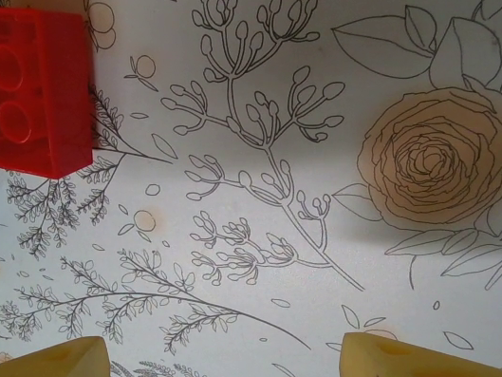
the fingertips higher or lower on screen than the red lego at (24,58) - lower
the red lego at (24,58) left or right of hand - left
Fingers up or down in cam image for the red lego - up
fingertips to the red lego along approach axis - 0.046m
